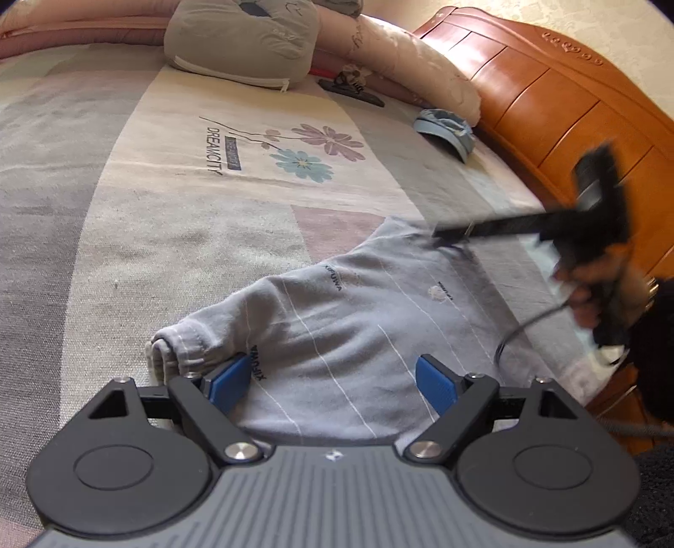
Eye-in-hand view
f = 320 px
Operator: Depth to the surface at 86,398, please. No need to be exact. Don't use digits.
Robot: eleven centimetres
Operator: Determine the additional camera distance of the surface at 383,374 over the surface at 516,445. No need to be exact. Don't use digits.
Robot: twelve centimetres
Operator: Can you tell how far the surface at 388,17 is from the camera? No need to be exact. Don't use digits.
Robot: one hundred seventy-three centimetres
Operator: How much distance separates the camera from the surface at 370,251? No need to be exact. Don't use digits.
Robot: twenty-five centimetres
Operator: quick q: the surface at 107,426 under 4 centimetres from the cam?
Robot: no
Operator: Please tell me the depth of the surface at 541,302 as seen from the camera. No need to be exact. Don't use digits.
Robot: thirty-seven centimetres
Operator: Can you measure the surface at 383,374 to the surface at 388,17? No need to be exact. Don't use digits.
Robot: two hundred sixty-four centimetres
